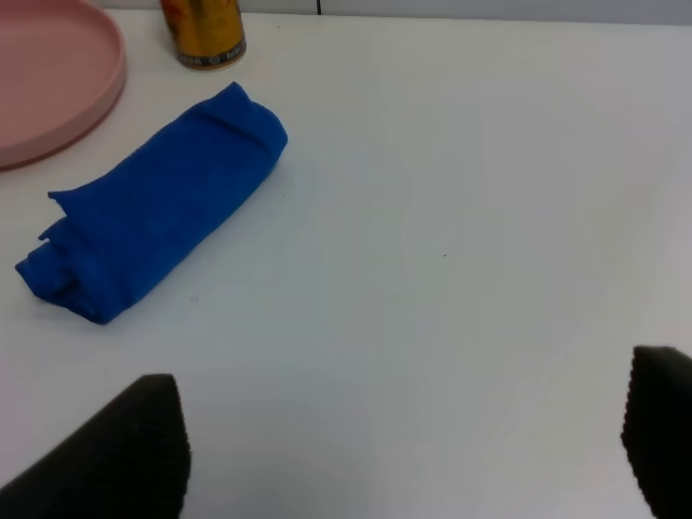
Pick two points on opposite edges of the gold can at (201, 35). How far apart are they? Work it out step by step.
Actual size: about 6.3 cm
Edge pixels: (171, 35), (243, 35)
Size in pixels = 243 - 171 = 72 px
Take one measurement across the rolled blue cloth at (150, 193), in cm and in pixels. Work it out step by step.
Actual size: about 19.1 cm
Edge pixels: (40, 298), (250, 100)
Size in pixels = sqrt((250 - 40)^2 + (298 - 100)^2) = 289 px
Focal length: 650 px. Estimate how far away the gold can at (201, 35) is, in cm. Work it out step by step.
Depth = focal length * actual size / size in pixels = 650 * 6.3 / 72 = 56.9 cm
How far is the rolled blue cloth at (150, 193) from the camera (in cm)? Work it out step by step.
Depth = focal length * actual size / size in pixels = 650 * 19.1 / 289 = 43.0 cm
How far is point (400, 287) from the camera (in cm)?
43.7
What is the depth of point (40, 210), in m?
0.499
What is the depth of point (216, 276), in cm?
45.0
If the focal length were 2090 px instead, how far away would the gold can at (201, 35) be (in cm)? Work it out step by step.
Depth = focal length * actual size / size in pixels = 2090 * 6.3 / 72 = 182.9 cm
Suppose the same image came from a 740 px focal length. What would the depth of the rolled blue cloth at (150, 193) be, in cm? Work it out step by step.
Depth = focal length * actual size / size in pixels = 740 * 19.1 / 289 = 48.9 cm
